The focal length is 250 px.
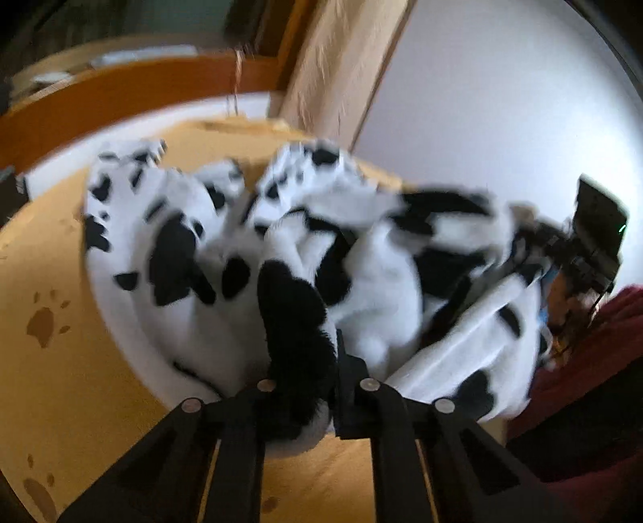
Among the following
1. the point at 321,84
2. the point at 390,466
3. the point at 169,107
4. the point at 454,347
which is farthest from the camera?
the point at 321,84

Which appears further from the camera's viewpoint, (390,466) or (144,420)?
(144,420)

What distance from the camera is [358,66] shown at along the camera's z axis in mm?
628

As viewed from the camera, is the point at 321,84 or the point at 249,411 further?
the point at 321,84

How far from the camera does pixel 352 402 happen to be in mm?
76

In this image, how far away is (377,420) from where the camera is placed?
65mm

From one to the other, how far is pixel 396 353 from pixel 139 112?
621mm

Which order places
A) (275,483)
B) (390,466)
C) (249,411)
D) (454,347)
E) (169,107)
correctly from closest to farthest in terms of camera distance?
1. (390,466)
2. (249,411)
3. (454,347)
4. (275,483)
5. (169,107)

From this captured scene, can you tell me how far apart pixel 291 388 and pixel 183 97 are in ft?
2.178

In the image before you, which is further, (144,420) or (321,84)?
(321,84)

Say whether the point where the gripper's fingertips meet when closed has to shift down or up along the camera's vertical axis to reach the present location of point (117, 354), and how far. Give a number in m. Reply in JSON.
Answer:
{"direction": "down", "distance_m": 0.051}

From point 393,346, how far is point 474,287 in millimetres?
61

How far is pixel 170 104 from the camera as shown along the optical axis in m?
0.410

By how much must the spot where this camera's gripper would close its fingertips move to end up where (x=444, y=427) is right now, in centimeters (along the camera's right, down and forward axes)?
(3.9, 1.1, -7.4)

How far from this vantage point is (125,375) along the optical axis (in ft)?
0.580

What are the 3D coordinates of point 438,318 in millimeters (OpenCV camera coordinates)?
(68, 25, 124)

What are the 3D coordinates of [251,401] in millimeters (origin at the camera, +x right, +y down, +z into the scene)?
(-22, 43, 73)

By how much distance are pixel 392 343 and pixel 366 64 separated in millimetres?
925

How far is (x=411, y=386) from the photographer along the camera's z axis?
9.9 cm

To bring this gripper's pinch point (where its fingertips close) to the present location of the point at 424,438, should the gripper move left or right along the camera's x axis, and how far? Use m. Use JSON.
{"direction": "right", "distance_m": 0.036}

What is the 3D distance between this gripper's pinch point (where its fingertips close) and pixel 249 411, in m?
0.067

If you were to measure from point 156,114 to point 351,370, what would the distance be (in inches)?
24.63

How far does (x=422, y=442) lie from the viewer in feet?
0.207

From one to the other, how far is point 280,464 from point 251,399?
16.0 cm

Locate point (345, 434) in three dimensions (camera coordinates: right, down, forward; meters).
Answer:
(0.009, 0.052, 0.067)

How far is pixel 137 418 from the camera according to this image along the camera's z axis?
0.154m

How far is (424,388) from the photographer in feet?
0.326
